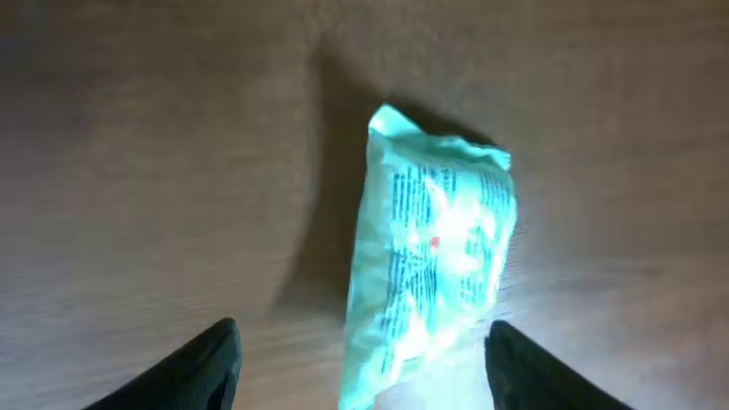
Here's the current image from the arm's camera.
Operator: Which has the larger distance to the camera, point x=32, y=31 or point x=709, y=222?
Robot: Point x=709, y=222
Operator: Which has the larger distance to the camera, point x=530, y=341 or the mint-green sachet near x=439, y=244?
Robot: The mint-green sachet near x=439, y=244
Operator: Which has the larger distance to the camera, point x=273, y=286 or point x=378, y=173?
Robot: Point x=273, y=286
Operator: Compute the depth of point x=359, y=179 in camera coordinates. Report lengths in mm.
Robot: 164 millimeters
Operator: Tell me how far into the scene point x=132, y=236 sits, measured from the camera. Report lengths in mm.
Robot: 147 millimeters
